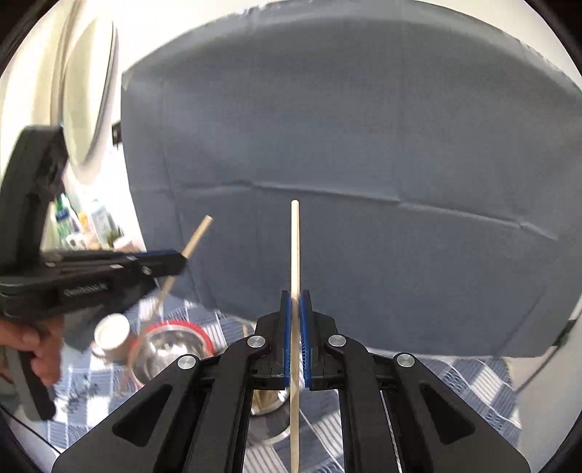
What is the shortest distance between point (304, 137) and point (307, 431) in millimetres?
443

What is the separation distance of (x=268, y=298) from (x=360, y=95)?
37.5 centimetres

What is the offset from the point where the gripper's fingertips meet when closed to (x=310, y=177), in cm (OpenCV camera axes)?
(2.7, -12.3, 16.3)

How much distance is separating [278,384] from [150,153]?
0.481m

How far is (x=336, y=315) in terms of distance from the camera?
38.8 centimetres

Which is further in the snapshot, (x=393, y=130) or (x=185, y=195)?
(x=185, y=195)

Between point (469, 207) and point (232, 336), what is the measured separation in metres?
0.498

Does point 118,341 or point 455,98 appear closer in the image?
point 455,98

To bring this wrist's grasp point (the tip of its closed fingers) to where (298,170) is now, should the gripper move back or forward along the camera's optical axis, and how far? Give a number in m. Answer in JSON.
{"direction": "forward", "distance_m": 0.164}

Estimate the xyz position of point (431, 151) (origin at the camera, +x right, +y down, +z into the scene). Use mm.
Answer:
(175, -112, 221)

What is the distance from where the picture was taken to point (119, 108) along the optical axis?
1.172 ft

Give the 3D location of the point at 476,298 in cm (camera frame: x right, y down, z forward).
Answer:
(31.7, 9.6, 27.2)

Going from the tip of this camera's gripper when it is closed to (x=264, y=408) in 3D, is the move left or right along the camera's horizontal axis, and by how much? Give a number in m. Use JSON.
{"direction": "left", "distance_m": 0.027}

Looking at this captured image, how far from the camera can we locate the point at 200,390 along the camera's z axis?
0.058m

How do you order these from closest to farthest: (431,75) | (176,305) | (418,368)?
(418,368)
(431,75)
(176,305)

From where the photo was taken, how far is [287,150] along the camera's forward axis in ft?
0.935

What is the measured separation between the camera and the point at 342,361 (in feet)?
0.225

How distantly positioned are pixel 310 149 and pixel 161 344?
45.6cm

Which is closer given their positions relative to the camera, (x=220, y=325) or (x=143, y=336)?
(x=143, y=336)

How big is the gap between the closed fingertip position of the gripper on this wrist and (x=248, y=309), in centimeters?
36.4

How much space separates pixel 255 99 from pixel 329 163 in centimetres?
13.9

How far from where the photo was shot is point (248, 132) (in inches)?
11.45

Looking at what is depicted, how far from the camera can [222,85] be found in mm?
270

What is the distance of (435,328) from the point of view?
0.327m

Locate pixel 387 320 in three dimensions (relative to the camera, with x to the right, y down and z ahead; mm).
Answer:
(174, 140, 356)

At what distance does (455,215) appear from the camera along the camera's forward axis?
240 millimetres

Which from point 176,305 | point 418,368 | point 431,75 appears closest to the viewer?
point 418,368
